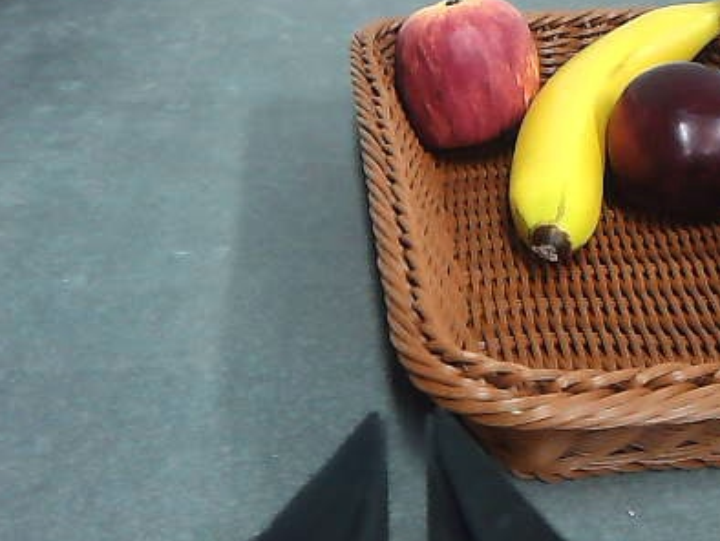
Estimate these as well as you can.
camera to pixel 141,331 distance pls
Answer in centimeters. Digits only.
32.6

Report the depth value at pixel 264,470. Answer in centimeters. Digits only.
26.8

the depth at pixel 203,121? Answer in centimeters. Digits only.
47.9

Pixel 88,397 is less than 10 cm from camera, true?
No

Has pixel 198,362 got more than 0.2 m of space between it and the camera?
Yes

